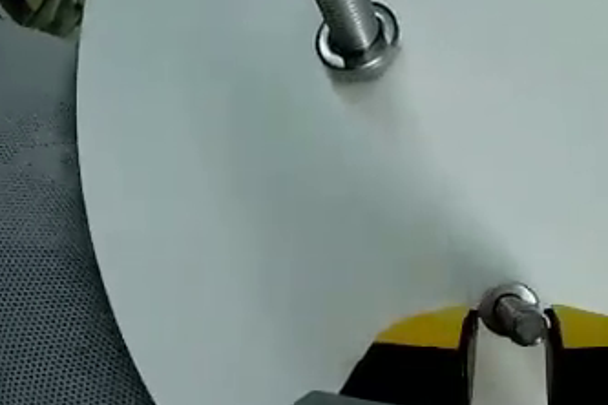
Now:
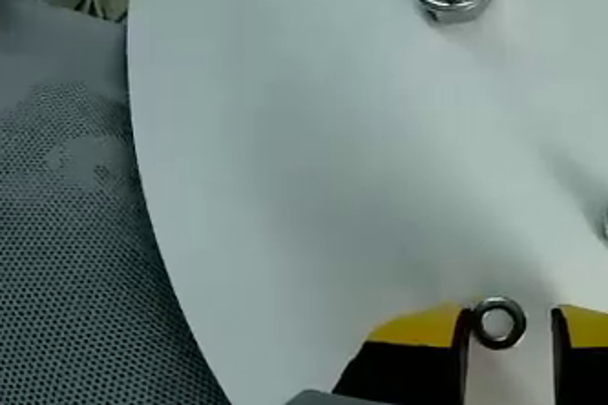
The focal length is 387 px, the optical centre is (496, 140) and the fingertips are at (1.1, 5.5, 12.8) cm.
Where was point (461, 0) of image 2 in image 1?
[361, 62]
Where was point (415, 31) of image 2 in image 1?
[322, 84]
